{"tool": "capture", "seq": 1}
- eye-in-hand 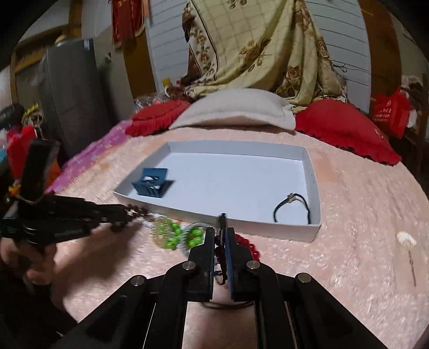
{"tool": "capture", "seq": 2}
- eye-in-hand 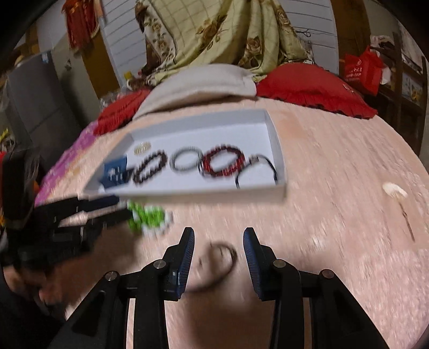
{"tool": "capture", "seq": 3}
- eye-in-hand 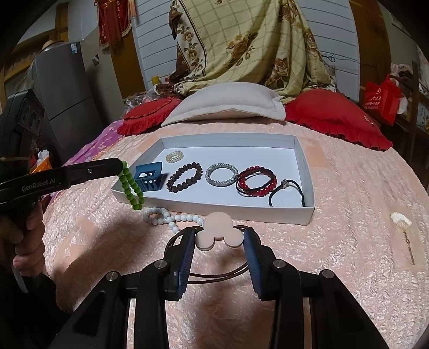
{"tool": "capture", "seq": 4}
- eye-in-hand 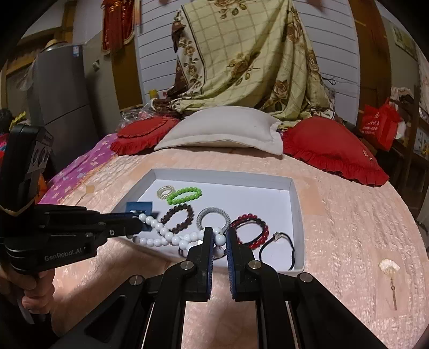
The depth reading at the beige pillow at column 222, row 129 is 467 mm.
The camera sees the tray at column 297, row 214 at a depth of 251 mm.
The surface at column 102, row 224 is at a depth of 121 mm.
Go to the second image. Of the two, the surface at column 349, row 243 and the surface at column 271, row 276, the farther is the surface at column 349, row 243.
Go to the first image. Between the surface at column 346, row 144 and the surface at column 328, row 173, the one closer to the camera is the surface at column 328, row 173.
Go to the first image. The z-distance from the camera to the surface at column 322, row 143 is 374 mm.
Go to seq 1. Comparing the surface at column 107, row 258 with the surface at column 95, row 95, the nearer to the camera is the surface at column 107, row 258.
